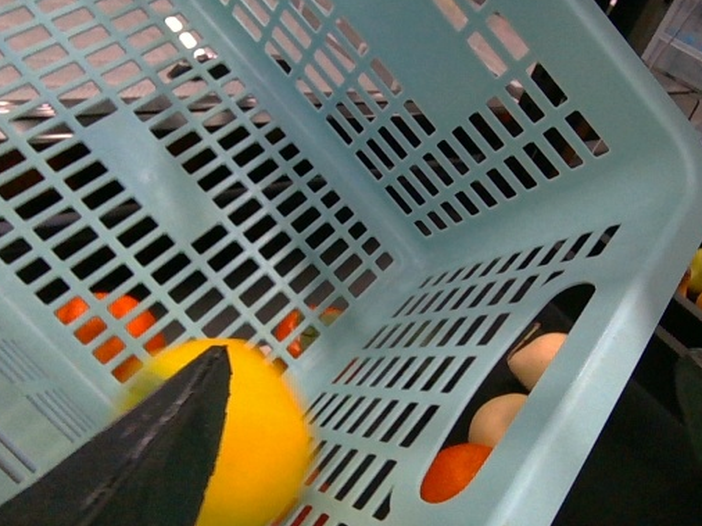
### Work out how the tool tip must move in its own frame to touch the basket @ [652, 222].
right by 10.0cm, down by 4.3cm, forward by 13.7cm

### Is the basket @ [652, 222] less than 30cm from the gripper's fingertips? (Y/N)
Y

